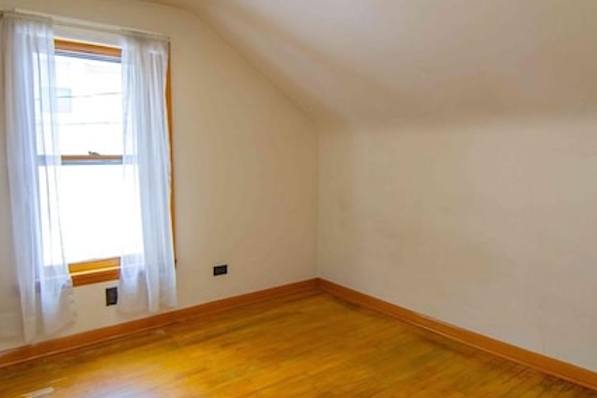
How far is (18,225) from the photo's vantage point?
291 centimetres

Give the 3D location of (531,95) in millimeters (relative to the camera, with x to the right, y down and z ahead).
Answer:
(1384, -612, 2626)

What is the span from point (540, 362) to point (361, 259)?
167 cm

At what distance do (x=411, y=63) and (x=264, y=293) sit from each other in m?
2.42

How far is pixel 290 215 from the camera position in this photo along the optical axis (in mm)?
4351

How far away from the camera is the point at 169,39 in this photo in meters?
3.47

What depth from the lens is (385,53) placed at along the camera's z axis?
2.91m

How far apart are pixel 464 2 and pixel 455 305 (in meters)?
2.10

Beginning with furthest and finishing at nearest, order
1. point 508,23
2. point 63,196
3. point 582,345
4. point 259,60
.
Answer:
point 259,60 → point 63,196 → point 582,345 → point 508,23

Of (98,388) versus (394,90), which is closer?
(98,388)

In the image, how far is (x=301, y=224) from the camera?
4.45 meters

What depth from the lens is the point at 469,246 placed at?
10.6 feet

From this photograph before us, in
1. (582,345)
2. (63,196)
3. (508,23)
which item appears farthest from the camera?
(63,196)

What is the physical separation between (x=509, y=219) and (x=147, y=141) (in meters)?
2.59

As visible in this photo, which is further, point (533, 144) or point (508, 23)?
point (533, 144)

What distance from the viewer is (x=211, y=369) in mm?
2935

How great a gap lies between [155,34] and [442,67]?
2.06 metres

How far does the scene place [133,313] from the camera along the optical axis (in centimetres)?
349

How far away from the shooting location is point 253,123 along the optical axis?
157 inches

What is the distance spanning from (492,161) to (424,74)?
76cm

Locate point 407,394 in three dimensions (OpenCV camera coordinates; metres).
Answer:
(0.62, 1.10, 2.58)

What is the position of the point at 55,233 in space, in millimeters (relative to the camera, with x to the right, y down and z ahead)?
(-1555, 222, 3039)

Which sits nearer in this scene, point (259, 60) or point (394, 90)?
point (394, 90)
